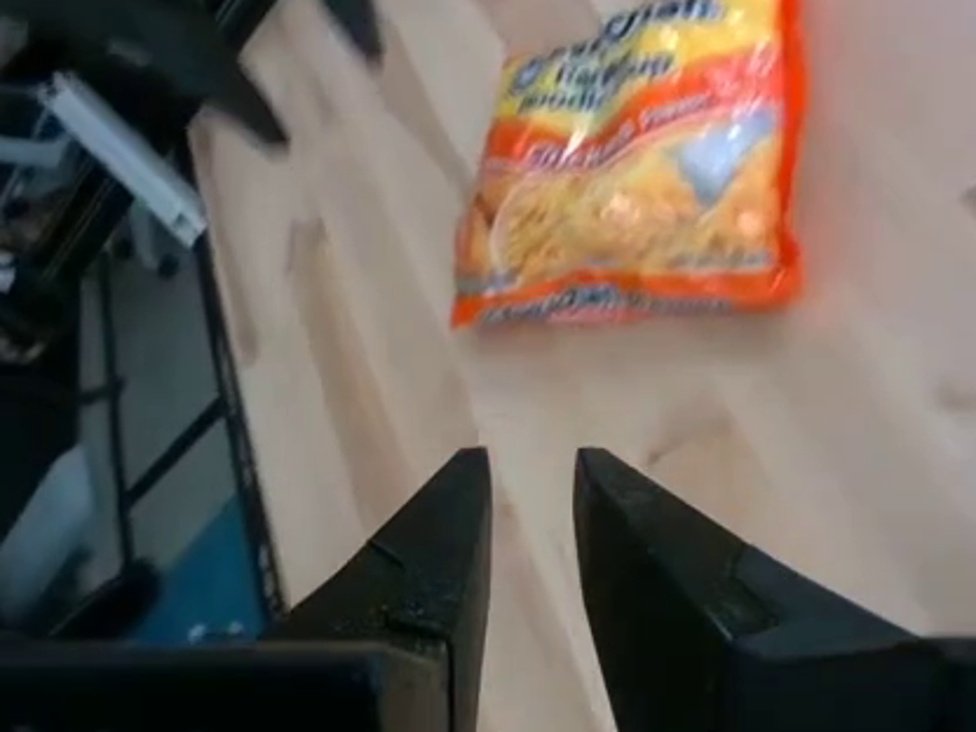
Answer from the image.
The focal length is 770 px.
1. Please report the distance between the lens and the packet. Reply in plain English.
The packet has a depth from the camera of 0.245 meters.
2. gripper aperture needed for the packet? Reply in plain English.
For the packet, the width is 0.108 meters.
